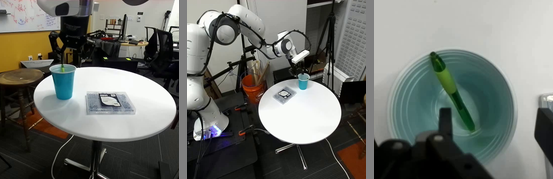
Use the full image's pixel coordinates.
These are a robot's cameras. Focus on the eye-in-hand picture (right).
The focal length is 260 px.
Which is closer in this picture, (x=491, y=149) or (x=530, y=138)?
(x=491, y=149)

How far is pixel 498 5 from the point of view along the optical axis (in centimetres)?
30.6

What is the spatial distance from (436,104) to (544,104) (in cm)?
11.7

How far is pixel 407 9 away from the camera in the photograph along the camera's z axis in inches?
12.39

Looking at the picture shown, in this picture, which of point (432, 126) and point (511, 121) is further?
point (432, 126)

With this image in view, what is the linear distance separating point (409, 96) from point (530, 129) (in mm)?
146

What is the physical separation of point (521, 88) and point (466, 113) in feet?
0.254

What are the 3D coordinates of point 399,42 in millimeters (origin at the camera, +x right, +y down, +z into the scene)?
(-78, -57, 313)

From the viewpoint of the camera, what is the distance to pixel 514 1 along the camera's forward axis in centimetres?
30.5

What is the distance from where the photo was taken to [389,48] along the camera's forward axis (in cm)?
31.3

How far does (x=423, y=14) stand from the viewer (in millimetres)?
313

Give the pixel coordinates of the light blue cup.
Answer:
(495, 97)

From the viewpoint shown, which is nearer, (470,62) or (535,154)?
(470,62)

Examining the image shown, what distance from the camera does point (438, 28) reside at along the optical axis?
311mm

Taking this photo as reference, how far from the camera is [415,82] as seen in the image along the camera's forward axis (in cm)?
21.9

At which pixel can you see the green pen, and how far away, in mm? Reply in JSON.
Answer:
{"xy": [448, 81], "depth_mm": 208}

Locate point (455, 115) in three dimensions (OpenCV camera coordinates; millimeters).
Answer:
(-9, 29, 294)

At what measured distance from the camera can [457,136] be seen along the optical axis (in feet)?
0.952

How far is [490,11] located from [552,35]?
0.074 metres
